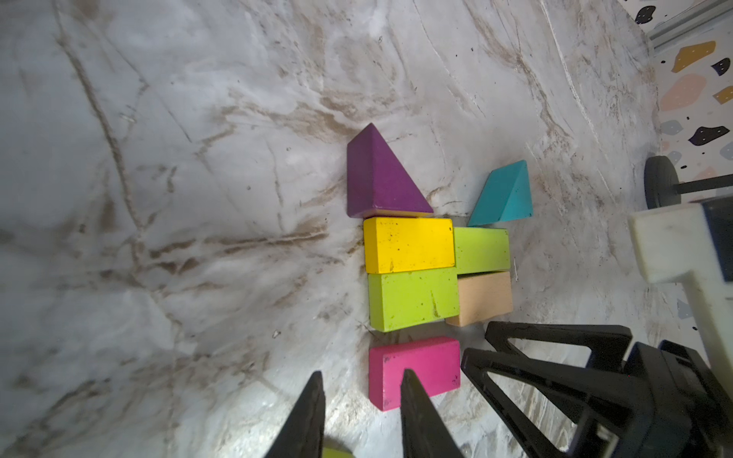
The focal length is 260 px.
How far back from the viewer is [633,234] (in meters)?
0.124

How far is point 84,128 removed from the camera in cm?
9.9

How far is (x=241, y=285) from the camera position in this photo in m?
0.121

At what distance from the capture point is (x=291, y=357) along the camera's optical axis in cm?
13.0

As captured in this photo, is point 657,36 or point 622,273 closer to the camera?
point 622,273

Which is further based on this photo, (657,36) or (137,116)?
(657,36)

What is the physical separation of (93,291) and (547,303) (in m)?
0.321

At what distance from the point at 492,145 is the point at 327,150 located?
0.156 m

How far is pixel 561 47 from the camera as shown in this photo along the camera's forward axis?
30.3cm

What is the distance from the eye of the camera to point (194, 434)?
0.355ft

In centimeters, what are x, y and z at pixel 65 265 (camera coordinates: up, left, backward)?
(-0.9, 10.8, -9.3)

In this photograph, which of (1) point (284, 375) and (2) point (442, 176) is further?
(2) point (442, 176)

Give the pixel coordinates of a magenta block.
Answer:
(416,364)

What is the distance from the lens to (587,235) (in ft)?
0.989

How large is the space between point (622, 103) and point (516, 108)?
0.290 metres

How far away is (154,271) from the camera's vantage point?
0.347 ft

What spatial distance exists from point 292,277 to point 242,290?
24 millimetres

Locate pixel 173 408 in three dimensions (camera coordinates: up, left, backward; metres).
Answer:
(-0.065, 0.078, -0.106)
